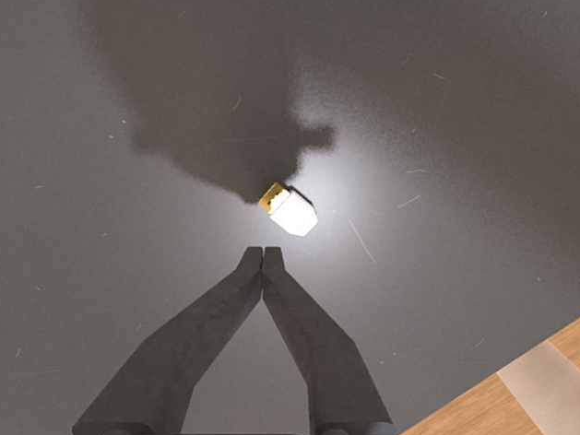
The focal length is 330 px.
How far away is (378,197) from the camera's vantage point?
0.17 metres

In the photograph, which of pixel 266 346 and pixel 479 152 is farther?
pixel 266 346

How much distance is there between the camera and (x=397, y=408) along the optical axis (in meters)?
0.23

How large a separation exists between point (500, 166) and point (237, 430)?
0.23 m

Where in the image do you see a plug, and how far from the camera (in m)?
(289, 209), 0.161 m

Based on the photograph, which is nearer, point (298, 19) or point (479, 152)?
point (298, 19)

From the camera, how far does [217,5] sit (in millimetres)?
137

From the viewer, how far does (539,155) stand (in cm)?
16.4

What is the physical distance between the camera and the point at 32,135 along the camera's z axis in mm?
154

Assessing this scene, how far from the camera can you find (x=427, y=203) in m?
0.17

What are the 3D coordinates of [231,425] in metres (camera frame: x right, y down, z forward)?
(-0.040, 0.144, 0.226)

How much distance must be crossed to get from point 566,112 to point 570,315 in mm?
124

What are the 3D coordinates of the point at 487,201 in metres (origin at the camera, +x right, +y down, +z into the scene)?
(0.103, -0.008, 0.172)

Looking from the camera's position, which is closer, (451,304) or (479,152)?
(479,152)

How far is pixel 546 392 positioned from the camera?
41.3 centimetres

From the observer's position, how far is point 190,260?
7.07 inches

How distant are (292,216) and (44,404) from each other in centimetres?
21.1

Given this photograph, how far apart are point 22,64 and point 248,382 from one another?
0.21 m
